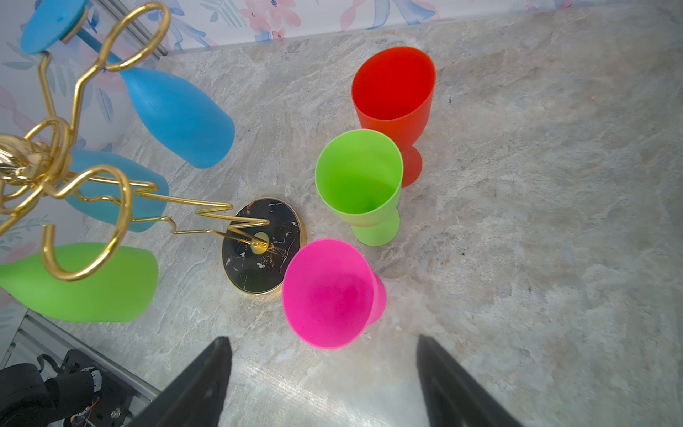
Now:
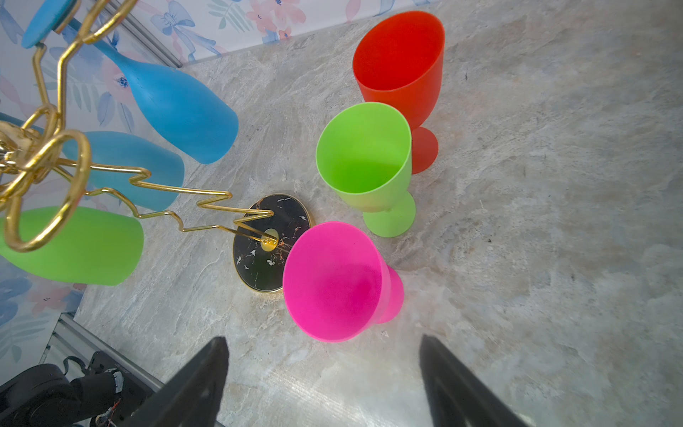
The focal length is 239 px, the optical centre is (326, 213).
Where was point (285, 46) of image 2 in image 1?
[279, 48]
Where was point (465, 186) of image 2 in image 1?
[444, 203]
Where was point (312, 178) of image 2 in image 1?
[303, 184]
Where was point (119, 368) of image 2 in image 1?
[97, 367]
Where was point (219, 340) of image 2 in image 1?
on the gripper
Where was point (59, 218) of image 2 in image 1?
[106, 252]
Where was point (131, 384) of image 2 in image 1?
[111, 383]
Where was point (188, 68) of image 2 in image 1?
[174, 57]
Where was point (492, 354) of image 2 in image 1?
[461, 354]
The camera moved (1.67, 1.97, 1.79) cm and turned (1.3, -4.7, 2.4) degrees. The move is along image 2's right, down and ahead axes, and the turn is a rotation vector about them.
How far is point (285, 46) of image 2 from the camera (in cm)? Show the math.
Same point in image 1: (279, 48)
Lens distortion: small, but non-square pixels can throw off triangulation
Depth by eye ≈ 56.5 cm
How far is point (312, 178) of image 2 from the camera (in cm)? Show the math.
Same point in image 1: (303, 184)
Lens distortion: small
Without the rotation = (303, 184) rotated by (-1.3, 4.7, -2.4) degrees = (322, 190)
Disparity in y = 190 − 178 = 12 px
Pixels from centre = 190 − 213 = -23 px
Depth = (focal length × move down − pixels from centre × move ahead) / disparity = (239 × 1.97 − (-23) × 1.79) / 12 = (470.83 − (-41.17)) / 12 = 512 / 12 = 42.7 cm
